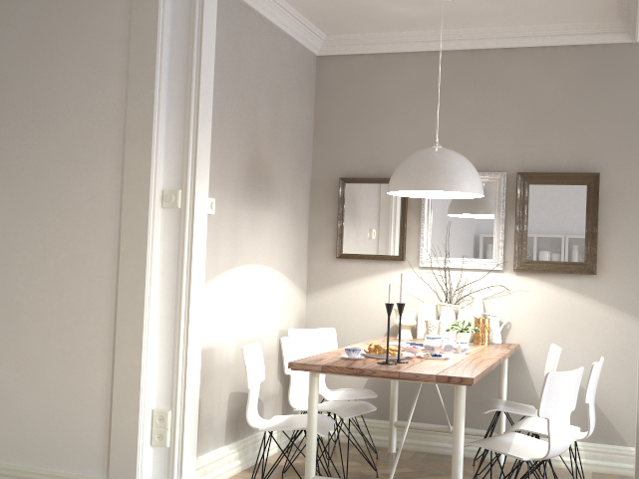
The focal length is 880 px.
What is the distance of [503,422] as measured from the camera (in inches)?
219

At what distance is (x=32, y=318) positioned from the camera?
4226mm

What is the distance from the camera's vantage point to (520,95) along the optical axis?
19.0ft

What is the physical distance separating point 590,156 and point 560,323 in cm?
107

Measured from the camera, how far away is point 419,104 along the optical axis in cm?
598

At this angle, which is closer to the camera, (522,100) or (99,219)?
(99,219)

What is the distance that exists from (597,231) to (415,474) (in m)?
1.87

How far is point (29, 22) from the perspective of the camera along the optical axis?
4.30 metres

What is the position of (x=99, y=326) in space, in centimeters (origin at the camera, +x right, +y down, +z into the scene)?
(-103, 41, 411)

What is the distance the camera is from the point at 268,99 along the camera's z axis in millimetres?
5388

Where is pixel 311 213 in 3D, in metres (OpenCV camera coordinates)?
(-0.06, -0.18, 6.19)

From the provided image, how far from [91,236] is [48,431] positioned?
957mm

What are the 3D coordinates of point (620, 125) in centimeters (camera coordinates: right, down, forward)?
(187, -71, 558)

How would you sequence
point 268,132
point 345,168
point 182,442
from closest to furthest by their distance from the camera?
point 182,442 → point 268,132 → point 345,168

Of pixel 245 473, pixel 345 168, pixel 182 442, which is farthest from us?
pixel 345 168

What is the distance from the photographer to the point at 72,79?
166 inches

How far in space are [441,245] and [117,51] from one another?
8.71 feet

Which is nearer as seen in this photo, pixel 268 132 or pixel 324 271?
pixel 268 132

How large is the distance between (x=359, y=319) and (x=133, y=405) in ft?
7.64

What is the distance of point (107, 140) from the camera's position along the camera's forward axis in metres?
4.13

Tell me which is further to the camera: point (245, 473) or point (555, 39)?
point (555, 39)

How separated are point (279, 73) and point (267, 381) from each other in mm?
1940

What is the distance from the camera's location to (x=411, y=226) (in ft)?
19.6
